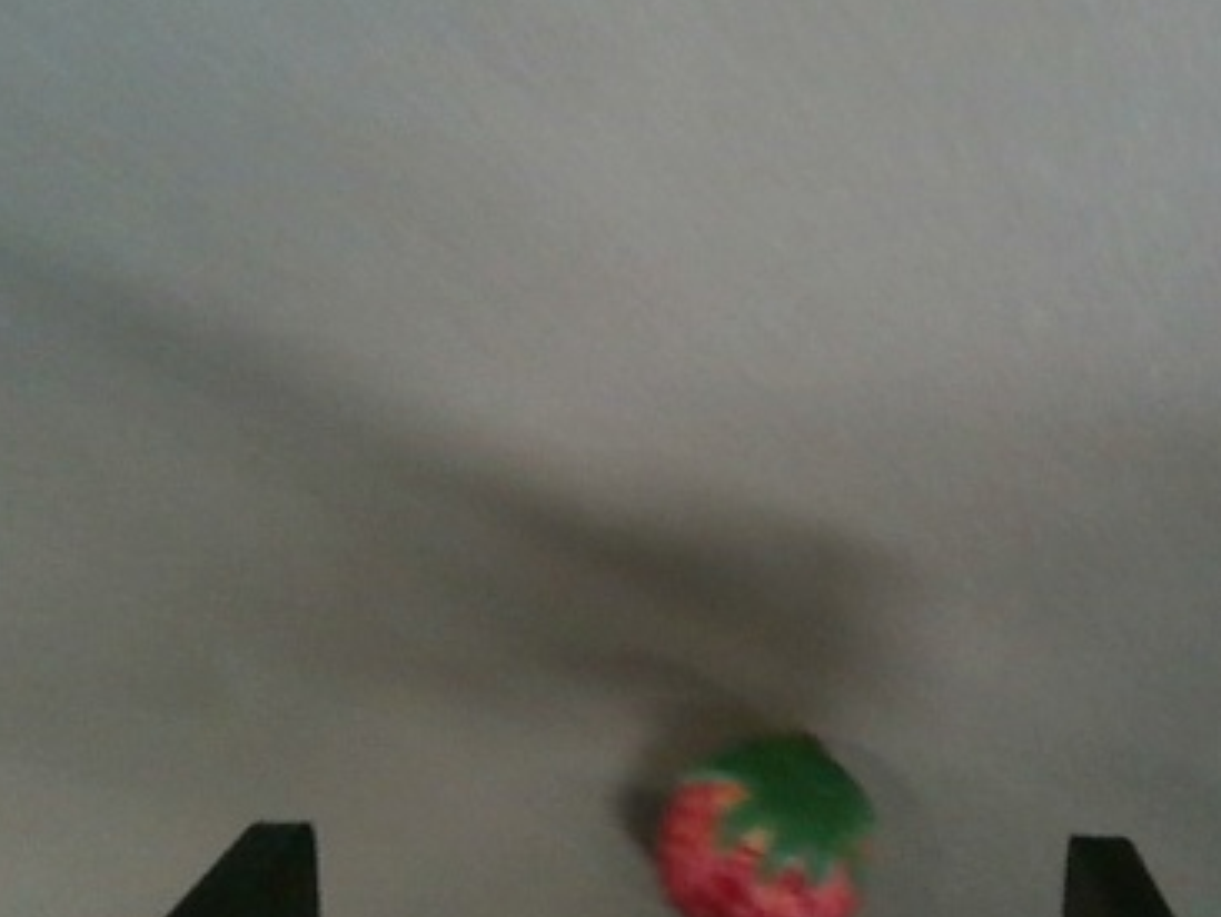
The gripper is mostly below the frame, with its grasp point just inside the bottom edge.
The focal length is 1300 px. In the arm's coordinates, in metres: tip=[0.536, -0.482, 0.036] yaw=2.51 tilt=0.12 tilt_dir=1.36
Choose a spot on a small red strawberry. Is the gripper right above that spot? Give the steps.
Small red strawberry: at (768, 825)
Where the gripper would land: (695, 825)
Error right in the picture ≈ 0.010 m
Error up in the picture ≈ 0.000 m
Picture right, in the arm's axes = (cos(yaw), sin(yaw)) = (cos(2.51), sin(2.51)) = (-0.807, 0.590)
Picture up, in the arm's axes = (-sin(yaw), cos(yaw)) = (-0.590, -0.807)
Move = error right × picture right + error up × picture up = 0.010 × (-0.807, 0.590) + 0.000 × (-0.590, -0.807) = (-0.008, 0.006) m
Target = tip + move = (0.536, -0.482) + (-0.008, 0.006) = (0.528, -0.476) m
Length of the move = √((-0.008)² + 0.006²) = 0.010 m
Lined up (within 0.02 m)? 0.010 < 0.02, so yes
